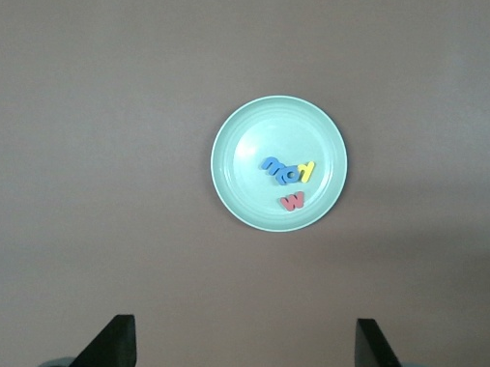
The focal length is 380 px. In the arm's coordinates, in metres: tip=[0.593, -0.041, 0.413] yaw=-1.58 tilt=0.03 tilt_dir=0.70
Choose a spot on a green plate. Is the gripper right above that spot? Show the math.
Green plate: at (284, 128)
Where the gripper would land: (269, 219)
Error right in the image ≈ 0.026 m
Error up in the image ≈ 0.136 m
Image right, in the arm's axes = (cos(yaw), sin(yaw)) = (cos(-1.58), sin(-1.58)) = (-0.009, -1.000)
Image up, in the arm's axes = (-sin(yaw), cos(yaw)) = (1.000, -0.009)
Move = error right × image right + error up × image up = 0.026 × (-0.009, -1.000) + 0.136 × (1.000, -0.009) = (0.136, -0.027) m
New position = tip + move = (0.593, -0.041) + (0.136, -0.027) = (0.729, -0.068) m
Distance to move = √(0.136² + (-0.027)²) = 0.139 m
Lined up (within 0.02 m)? 0.139 ≥ 0.02, so no
